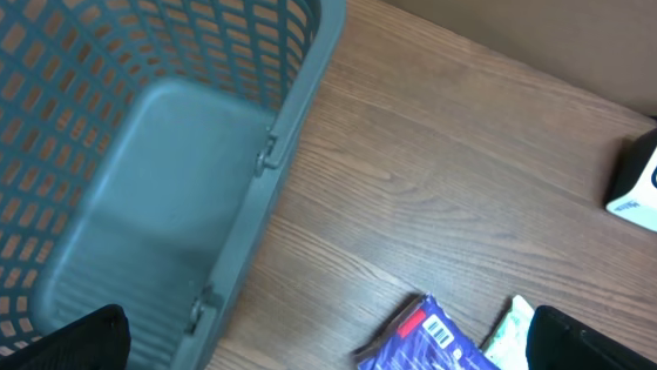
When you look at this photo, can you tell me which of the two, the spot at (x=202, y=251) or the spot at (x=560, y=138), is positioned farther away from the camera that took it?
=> spot at (x=560, y=138)
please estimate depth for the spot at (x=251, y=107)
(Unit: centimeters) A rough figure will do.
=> 53
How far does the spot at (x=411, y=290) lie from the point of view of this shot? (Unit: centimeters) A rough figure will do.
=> 49
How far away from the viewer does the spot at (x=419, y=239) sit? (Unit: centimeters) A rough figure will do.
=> 51
